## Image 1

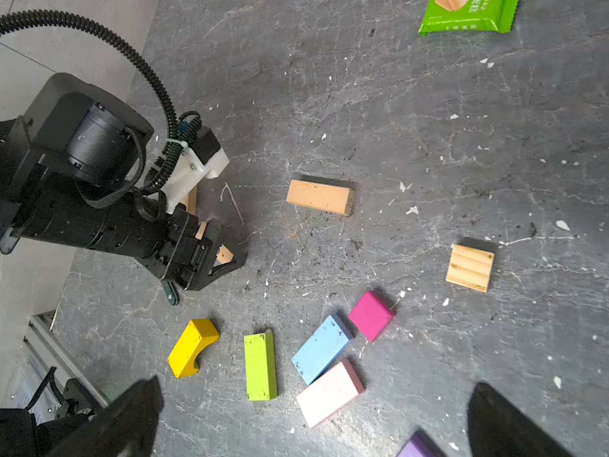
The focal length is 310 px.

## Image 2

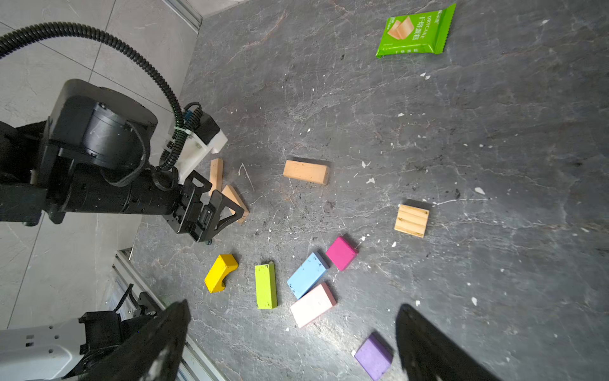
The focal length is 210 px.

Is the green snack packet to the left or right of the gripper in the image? right
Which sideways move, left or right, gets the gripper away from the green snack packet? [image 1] left
